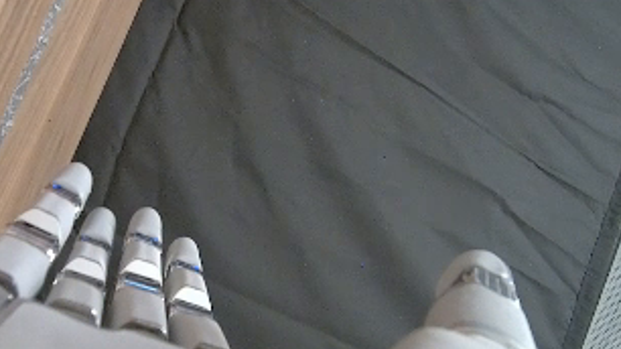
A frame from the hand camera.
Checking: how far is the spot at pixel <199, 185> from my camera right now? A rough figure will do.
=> Approximately 590 mm.
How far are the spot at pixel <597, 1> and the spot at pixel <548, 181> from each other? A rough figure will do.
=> They're about 289 mm apart.
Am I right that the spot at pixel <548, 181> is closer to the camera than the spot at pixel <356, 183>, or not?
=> No.
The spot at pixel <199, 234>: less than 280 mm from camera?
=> No.
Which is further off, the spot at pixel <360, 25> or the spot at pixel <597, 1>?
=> The spot at pixel <597, 1>, by depth.
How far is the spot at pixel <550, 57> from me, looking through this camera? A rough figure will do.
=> The depth is 853 mm.
